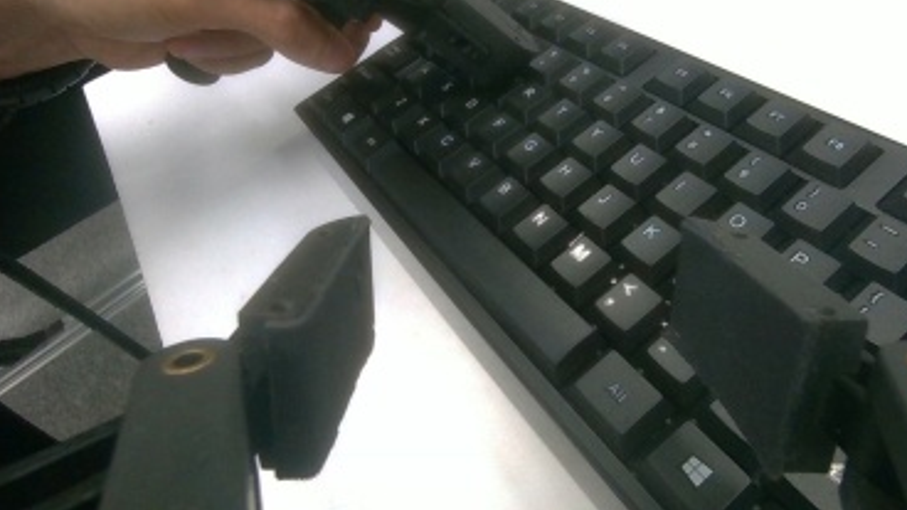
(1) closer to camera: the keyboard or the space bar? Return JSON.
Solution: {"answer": "space bar"}
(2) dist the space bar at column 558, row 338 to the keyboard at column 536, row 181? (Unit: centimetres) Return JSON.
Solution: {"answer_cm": 6.1}
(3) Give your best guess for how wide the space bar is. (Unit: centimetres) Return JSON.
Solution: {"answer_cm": 1.6}
